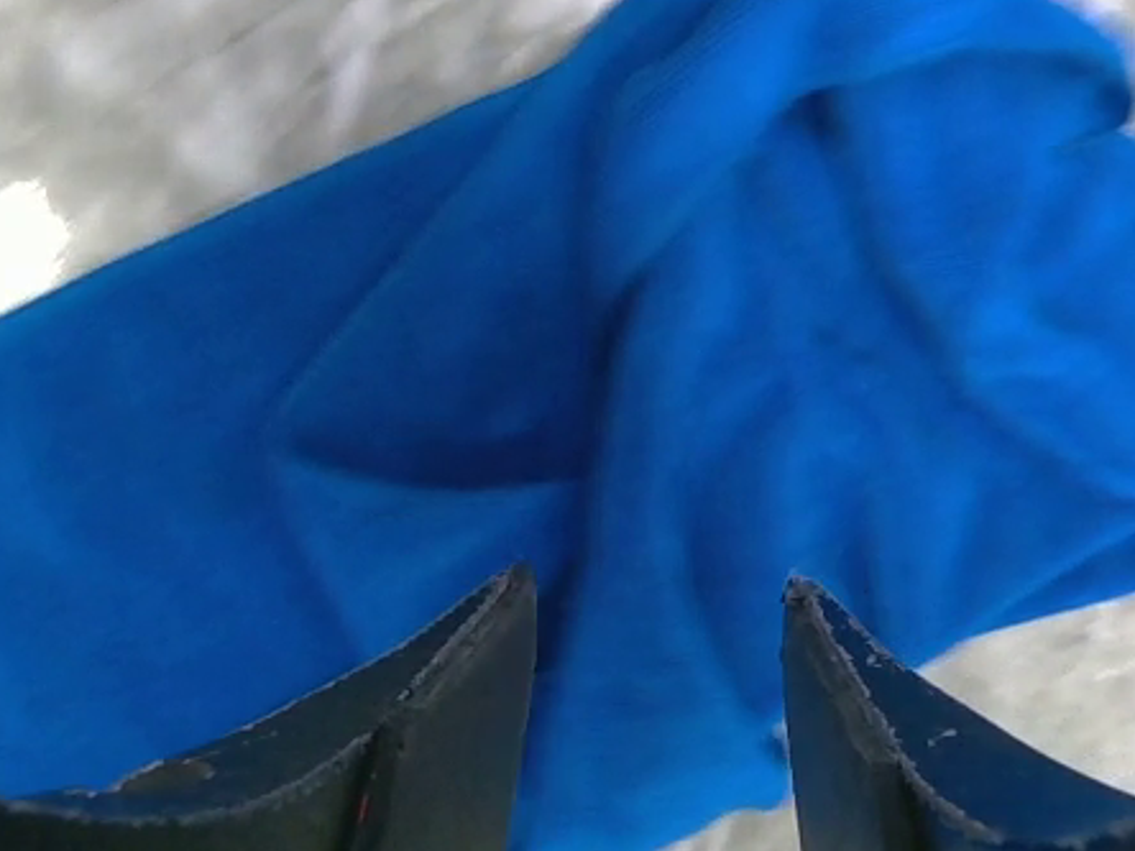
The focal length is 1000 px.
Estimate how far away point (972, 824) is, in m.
0.062
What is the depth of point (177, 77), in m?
0.178
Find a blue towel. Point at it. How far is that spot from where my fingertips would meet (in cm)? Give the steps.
Where the fingertips would meet: pixel (657, 598), depth ≈ 14.9 cm
Blue towel: pixel (816, 279), depth ≈ 22.5 cm
Forward = object depth − fingertip depth = 22.5 − 14.9 = 7.6 cm
Right of the fingertips ≈ 3.3 cm
Down from the fingertips ≈ -6.2 cm
Total distance = √(forward² + right² + down²) = √(7.6² + 3.3² + (-6.2)²) = 10.3 cm
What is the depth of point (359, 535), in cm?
19.5
